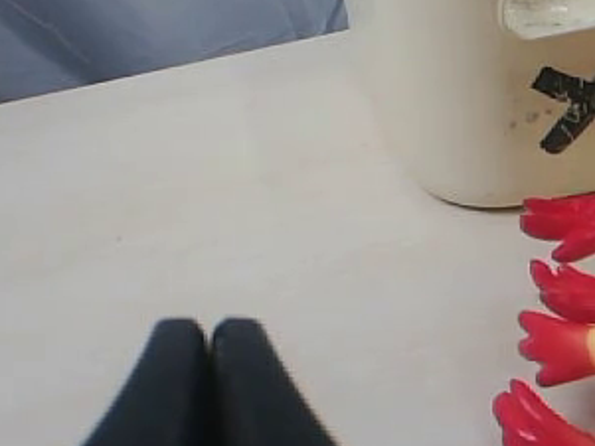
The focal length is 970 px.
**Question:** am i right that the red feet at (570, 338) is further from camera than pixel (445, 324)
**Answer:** no

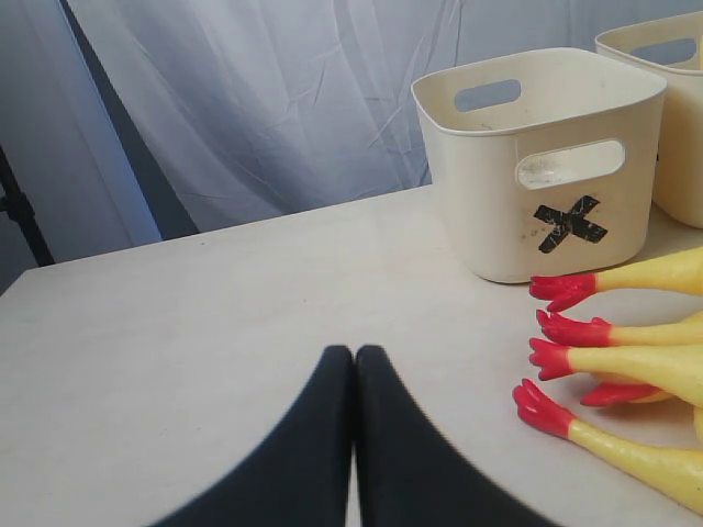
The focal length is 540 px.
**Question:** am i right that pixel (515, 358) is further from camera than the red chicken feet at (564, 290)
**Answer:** yes

